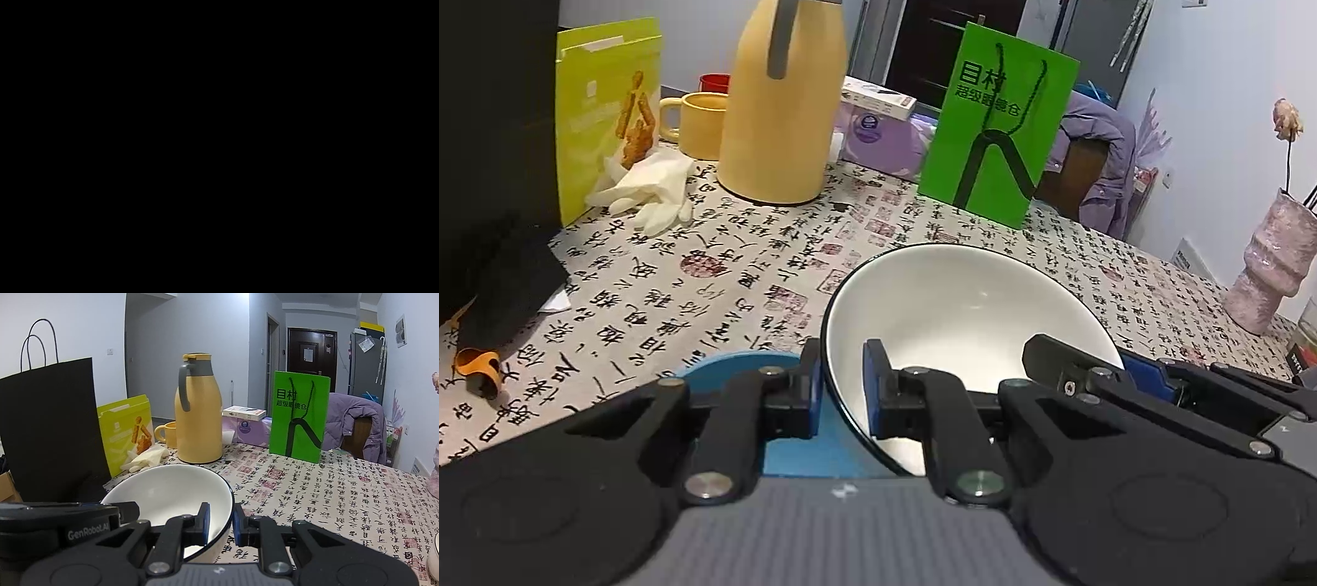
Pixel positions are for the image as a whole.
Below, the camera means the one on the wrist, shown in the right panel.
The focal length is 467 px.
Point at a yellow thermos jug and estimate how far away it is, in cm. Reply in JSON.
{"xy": [784, 82], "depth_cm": 50.6}
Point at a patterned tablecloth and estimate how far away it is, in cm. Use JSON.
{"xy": [700, 269], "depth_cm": 43.8}
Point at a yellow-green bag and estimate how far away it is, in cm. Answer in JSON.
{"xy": [610, 114], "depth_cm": 46.5}
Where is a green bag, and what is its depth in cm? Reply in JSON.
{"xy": [1001, 133], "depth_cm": 65.3}
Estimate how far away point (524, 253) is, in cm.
33.4
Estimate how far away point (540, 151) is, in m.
0.361
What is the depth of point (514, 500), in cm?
4.5
